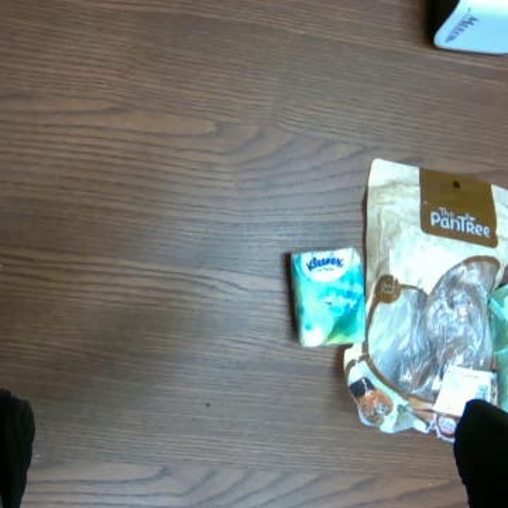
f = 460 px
Tell me where the scanner is, measured from the fingertips: x, y, z in cm, camera axes x right, y down, z forward.
Answer:
(20.9, -22.6, 27.8)
If the gripper had to move its fingertip point to the small tissue pack, what x, y, z displacement in cm along the camera axes (x right, y down, z forward) would that be?
Answer:
(7.1, -0.3, 26.4)
